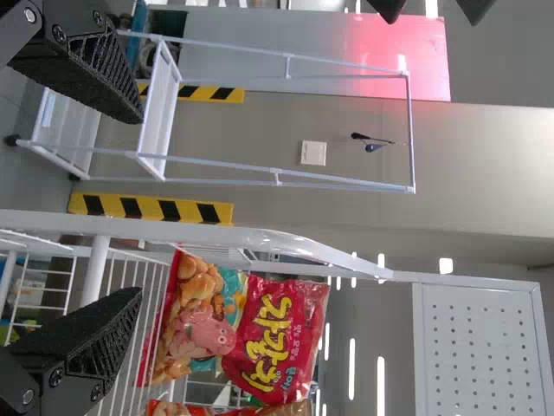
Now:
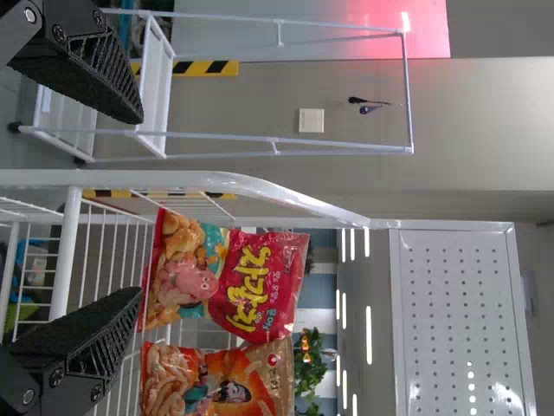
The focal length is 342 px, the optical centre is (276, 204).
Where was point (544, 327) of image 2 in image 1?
out of view
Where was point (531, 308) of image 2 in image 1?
hidden
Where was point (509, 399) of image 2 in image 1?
out of view
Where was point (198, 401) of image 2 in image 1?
out of view
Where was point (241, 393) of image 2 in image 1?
out of view
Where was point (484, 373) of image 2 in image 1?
out of view
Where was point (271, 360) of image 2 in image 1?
out of view
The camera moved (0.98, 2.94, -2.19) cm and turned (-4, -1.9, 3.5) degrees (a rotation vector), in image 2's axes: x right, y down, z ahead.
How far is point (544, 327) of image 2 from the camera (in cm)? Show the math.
Same point in image 1: out of view, so can't triangulate
Depth ~ 207.3 cm
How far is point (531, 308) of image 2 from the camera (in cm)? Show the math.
Same point in image 1: hidden, so can't triangulate
Depth ~ 216.9 cm
